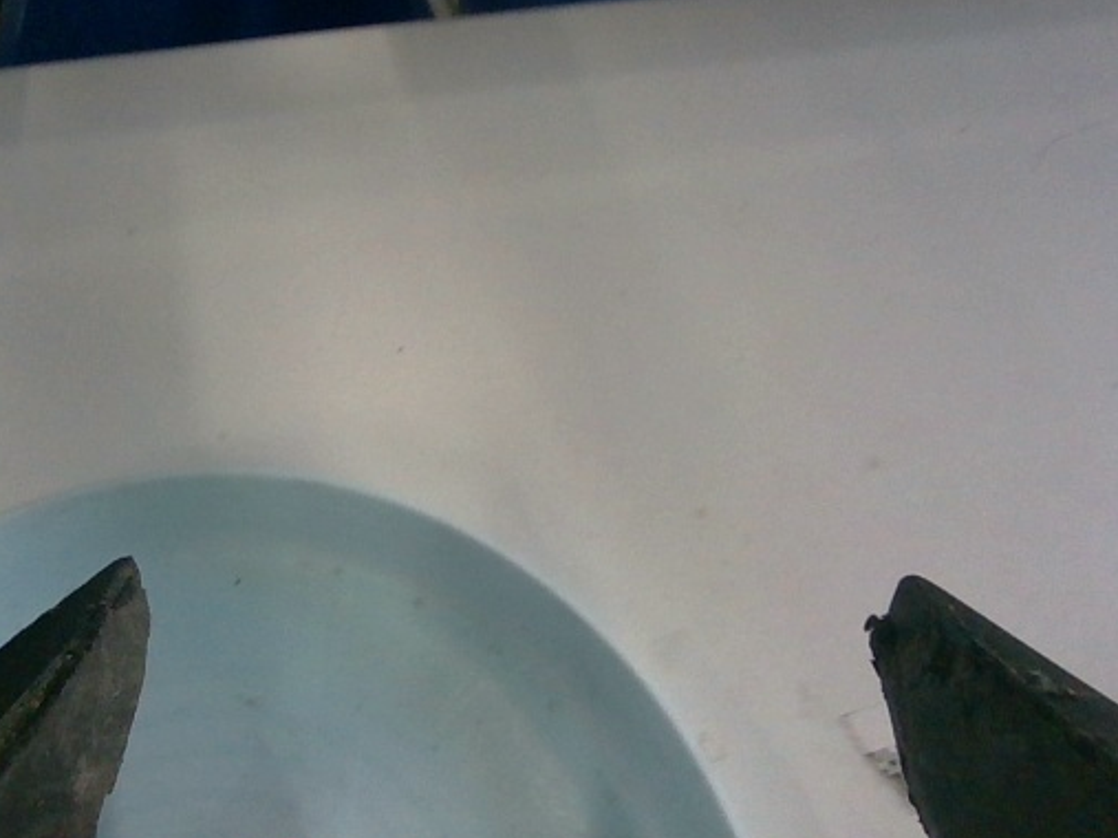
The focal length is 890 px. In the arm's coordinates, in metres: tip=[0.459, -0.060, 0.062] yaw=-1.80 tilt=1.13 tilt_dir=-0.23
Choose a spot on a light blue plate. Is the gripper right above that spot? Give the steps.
Light blue plate: at (373, 686)
Where the gripper would land: (483, 735)
Offset right in the picture ≈ -0.019 m
Offset up in the picture ≈ 0.008 m
Picture right, in the arm's axes = (cos(yaw), sin(yaw)) = (cos(-1.80), sin(-1.80)) = (-0.227, -0.974)
Picture up, in the arm's axes = (-sin(yaw), cos(yaw)) = (0.974, -0.227)
Move = offset right · picture right + offset up · picture up = -0.019 · (-0.227, -0.974) + 0.008 · (0.974, -0.227) = (0.012, 0.017) m
New position = tip + move = (0.459, -0.060) + (0.012, 0.017) = (0.471, -0.043) m
Distance to move = √(0.012² + 0.017²) = 0.021 m
Lined up (within 0.02 m)? 0.021 ≥ 0.02, so no
